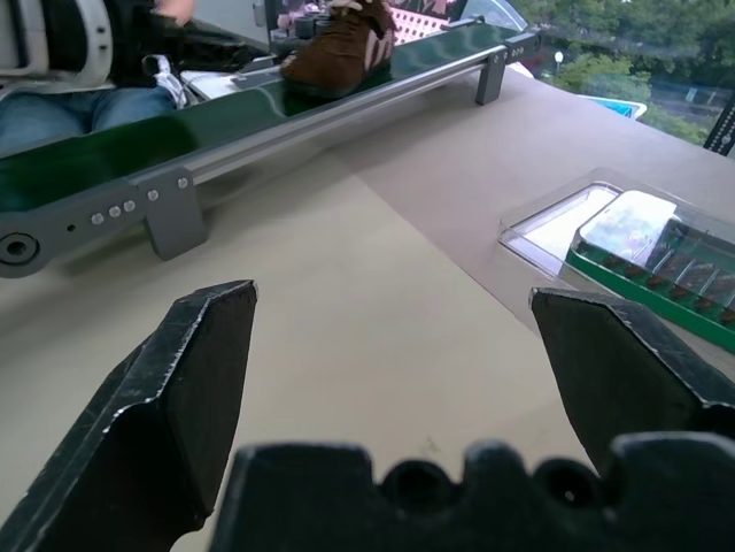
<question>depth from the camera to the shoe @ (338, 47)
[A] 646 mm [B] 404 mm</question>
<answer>[B] 404 mm</answer>
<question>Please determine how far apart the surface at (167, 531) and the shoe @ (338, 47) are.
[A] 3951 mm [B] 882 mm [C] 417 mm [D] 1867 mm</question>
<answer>[C] 417 mm</answer>
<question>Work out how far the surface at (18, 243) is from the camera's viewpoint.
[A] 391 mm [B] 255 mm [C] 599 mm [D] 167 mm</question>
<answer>[B] 255 mm</answer>
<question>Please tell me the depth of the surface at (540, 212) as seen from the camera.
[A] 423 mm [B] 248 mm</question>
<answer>[A] 423 mm</answer>
